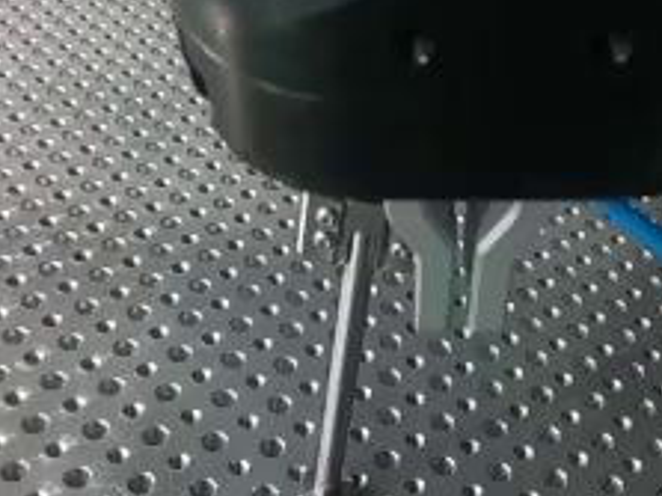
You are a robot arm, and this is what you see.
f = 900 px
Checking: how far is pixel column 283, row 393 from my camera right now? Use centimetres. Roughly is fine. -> 33 centimetres
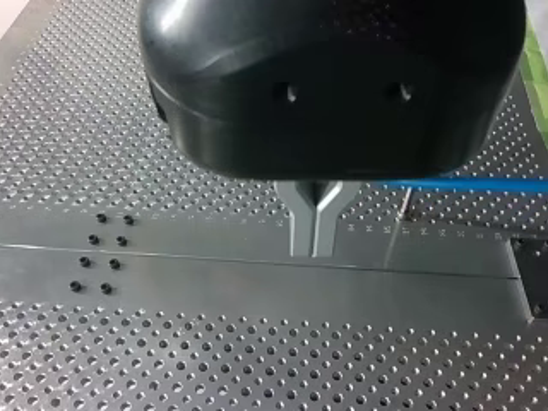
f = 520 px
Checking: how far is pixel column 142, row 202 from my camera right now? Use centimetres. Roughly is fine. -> 60 centimetres
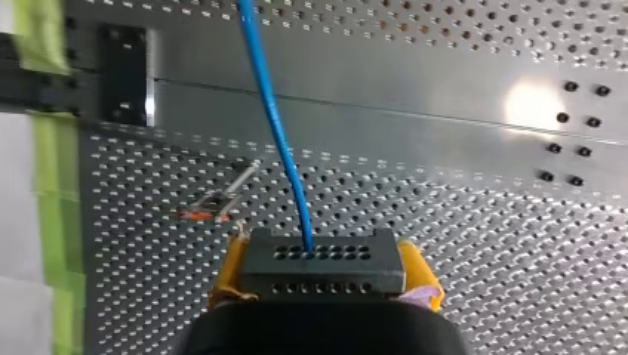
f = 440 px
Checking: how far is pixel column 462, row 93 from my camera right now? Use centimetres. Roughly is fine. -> 44 centimetres
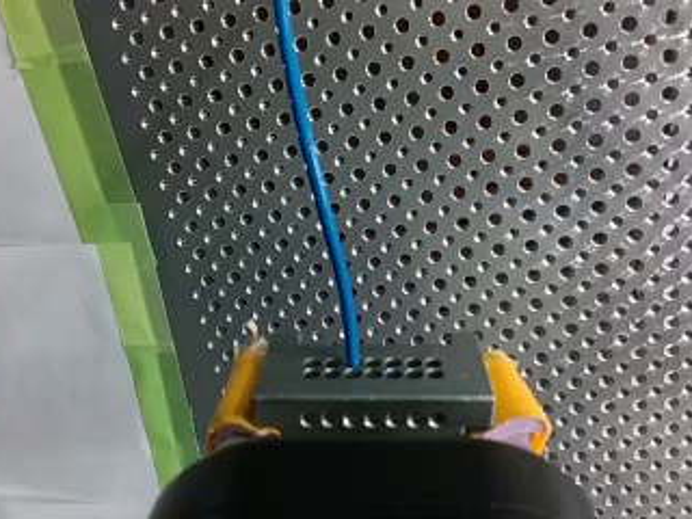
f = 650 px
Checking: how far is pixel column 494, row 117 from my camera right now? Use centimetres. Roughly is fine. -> 38 centimetres
